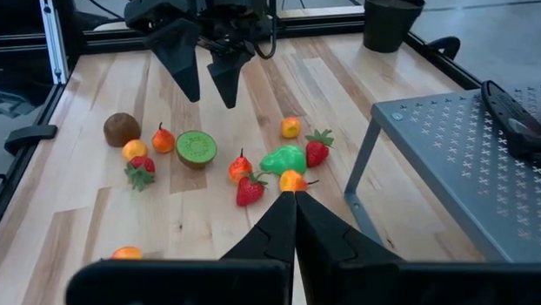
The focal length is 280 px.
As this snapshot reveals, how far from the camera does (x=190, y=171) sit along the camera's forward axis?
373 millimetres

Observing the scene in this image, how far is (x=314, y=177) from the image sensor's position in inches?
14.66

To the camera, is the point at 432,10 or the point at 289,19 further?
the point at 432,10

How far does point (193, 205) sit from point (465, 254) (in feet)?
1.01

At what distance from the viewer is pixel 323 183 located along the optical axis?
366 mm

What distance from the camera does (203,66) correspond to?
56.8 centimetres

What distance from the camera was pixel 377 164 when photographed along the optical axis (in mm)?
392

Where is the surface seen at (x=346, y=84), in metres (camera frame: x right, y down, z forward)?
(0.144, -0.127, 0.534)

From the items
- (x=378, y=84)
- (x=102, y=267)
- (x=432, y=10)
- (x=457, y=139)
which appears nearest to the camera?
(x=102, y=267)

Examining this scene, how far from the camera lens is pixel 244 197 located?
326mm

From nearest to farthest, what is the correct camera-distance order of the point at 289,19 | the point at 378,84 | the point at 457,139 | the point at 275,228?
the point at 275,228 < the point at 457,139 < the point at 378,84 < the point at 289,19

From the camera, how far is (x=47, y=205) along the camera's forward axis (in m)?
0.33

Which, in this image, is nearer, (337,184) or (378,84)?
(337,184)

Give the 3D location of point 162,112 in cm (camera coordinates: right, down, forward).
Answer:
(-17.7, -6.5, 45.9)

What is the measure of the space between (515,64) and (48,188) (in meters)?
3.34

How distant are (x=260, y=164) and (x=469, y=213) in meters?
0.25

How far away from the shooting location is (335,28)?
691 millimetres

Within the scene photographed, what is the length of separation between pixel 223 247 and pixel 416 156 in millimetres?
207

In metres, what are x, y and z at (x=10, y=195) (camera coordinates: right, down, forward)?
(-0.314, 0.052, 0.335)

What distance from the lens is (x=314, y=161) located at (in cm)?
37.6

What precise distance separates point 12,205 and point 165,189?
0.17m

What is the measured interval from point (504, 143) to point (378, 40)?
46.1 cm

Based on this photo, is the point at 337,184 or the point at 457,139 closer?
the point at 457,139
